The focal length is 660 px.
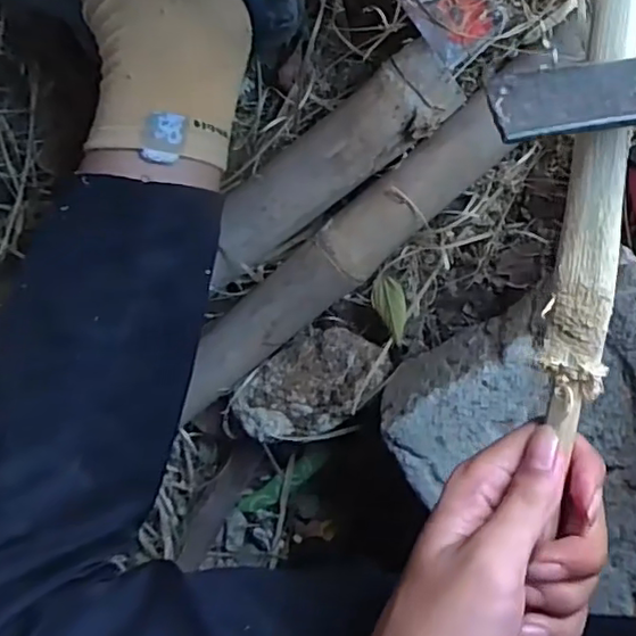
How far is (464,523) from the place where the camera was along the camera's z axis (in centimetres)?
28.1

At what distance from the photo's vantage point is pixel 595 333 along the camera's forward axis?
10.28 inches

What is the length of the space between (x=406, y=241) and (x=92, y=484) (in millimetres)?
241

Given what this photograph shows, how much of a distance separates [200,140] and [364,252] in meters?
0.131

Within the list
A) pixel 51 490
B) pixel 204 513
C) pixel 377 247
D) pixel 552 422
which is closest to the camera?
pixel 552 422

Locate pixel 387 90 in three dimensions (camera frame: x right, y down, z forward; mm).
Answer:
(46, -150, 410)

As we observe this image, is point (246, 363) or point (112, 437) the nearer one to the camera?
point (112, 437)

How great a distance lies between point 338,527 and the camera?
0.565m

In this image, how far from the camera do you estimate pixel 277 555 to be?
58.0 centimetres

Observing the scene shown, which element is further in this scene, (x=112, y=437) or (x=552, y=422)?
(x=112, y=437)

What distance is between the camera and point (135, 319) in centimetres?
39.2

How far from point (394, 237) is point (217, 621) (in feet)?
0.800

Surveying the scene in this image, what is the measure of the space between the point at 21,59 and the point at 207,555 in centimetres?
42.3

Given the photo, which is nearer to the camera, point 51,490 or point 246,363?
point 51,490

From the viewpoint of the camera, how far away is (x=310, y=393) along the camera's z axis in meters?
0.493

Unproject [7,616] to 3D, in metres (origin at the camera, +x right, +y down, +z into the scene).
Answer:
(-0.147, 0.139, 0.377)

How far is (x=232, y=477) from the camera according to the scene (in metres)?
0.566

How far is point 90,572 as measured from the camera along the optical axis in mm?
407

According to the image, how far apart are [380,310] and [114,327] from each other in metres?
0.191

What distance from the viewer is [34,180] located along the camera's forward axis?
522 millimetres

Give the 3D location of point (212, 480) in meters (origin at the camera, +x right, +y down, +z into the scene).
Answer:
(-0.079, 0.123, 0.575)

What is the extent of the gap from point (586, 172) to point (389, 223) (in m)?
0.201

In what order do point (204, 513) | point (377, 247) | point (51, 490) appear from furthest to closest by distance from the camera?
point (204, 513) → point (377, 247) → point (51, 490)
